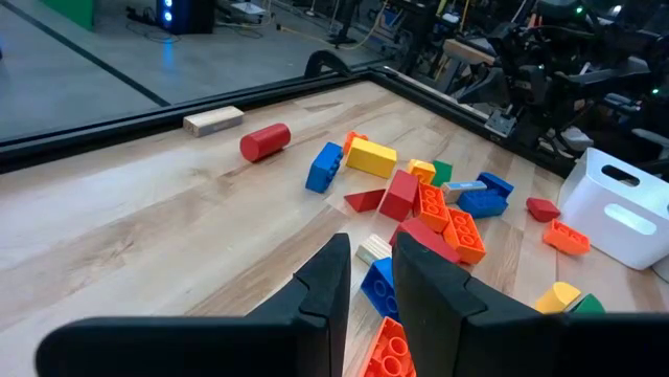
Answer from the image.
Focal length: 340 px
Check whether the width of the red block at (398, 202) is under 10 mm. Write 1 for yes and 0 for no. -> 0
Q: distance between the red block at (398, 202) and the blue brick at (324, 169) (millimetres)? Leave out the unit. -> 89
Give me the range from the camera to the red block at (398, 202). [millimetres] Leave out the unit. -> 372
Need depth of the blue brick at (324, 169) from the camera. [millimetres] Leave out the unit. -> 364
